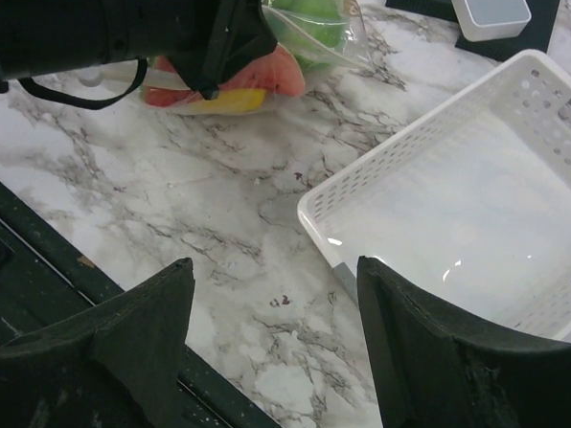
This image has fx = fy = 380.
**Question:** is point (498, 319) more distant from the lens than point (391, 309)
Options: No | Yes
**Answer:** Yes

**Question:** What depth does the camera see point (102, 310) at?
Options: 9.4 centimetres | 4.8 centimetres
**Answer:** 9.4 centimetres

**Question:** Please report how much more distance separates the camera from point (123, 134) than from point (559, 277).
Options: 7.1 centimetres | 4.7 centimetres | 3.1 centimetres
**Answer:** 7.1 centimetres

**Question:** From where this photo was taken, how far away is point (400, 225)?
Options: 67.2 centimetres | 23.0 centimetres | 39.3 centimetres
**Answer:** 39.3 centimetres

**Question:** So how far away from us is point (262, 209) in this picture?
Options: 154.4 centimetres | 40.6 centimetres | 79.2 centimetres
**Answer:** 40.6 centimetres

